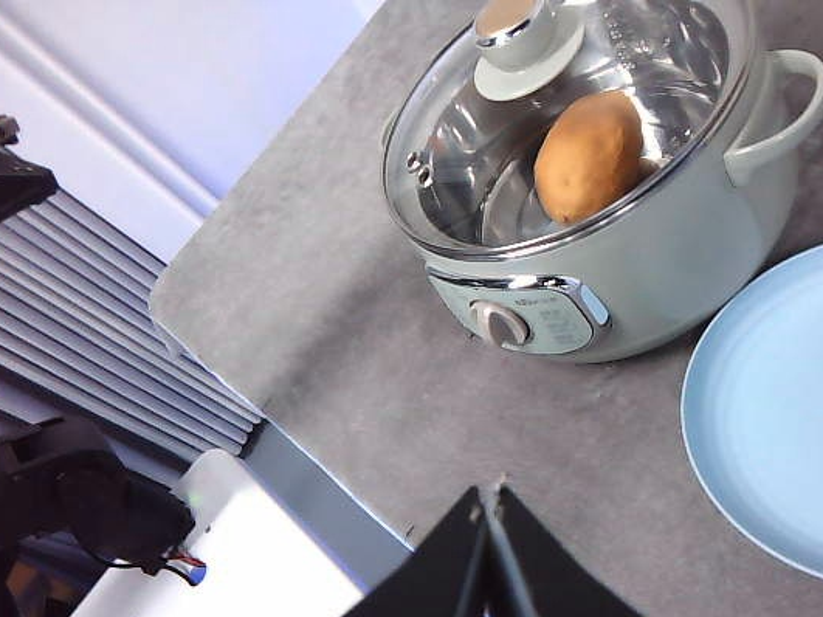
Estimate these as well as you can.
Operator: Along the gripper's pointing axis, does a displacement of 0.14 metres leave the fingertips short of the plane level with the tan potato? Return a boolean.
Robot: True
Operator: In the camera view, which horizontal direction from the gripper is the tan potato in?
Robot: right
